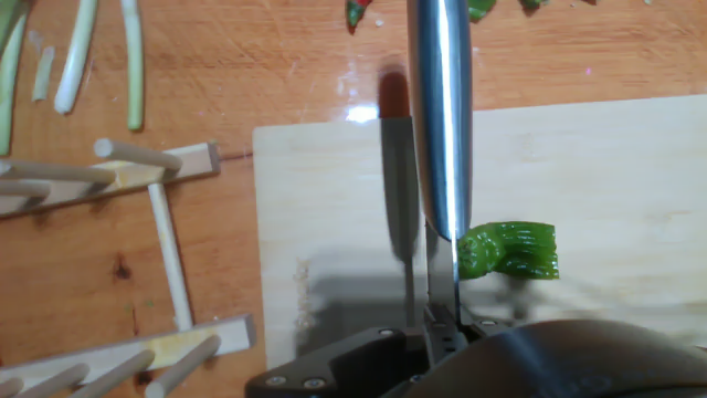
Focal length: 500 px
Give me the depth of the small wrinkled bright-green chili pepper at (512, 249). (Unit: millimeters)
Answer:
Looks like 282 mm.
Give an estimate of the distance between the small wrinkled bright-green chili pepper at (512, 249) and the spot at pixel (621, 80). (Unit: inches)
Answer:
5 in
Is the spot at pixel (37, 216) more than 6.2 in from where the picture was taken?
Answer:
yes
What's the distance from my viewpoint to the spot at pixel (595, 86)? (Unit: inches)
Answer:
Approximately 12 in.
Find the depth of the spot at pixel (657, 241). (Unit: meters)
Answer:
It's roughly 0.30 m from the lens.
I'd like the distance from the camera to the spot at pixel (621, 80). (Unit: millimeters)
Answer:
It's roughly 315 mm from the lens.
